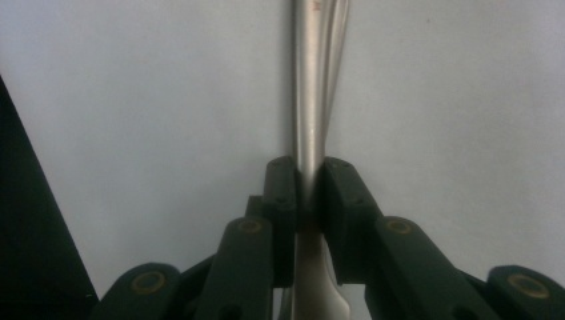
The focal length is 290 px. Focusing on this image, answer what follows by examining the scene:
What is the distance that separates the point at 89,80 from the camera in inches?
4.15

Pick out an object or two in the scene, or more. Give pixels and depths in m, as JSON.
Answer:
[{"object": "shiny silver metal utensil handle", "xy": [313, 100], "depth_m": 0.088}]

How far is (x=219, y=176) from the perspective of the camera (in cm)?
11.1

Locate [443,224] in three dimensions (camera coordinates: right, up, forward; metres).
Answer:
(0.064, -0.026, 0.116)

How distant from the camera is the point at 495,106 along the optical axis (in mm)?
111

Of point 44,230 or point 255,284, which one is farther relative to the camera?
point 44,230

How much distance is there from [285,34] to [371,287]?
0.283 ft

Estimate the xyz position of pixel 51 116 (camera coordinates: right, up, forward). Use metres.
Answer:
(-0.086, 0.016, 0.107)

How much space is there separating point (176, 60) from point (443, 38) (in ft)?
0.325

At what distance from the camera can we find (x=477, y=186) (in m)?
0.114

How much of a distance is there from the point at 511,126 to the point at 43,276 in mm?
193

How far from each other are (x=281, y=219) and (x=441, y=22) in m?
0.095

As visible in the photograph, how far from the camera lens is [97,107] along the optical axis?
10.7 centimetres

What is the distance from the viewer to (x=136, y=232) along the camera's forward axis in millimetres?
113

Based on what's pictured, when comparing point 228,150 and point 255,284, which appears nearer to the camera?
point 255,284

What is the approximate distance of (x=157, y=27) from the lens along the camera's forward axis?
0.341 ft

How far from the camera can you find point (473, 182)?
0.114 meters
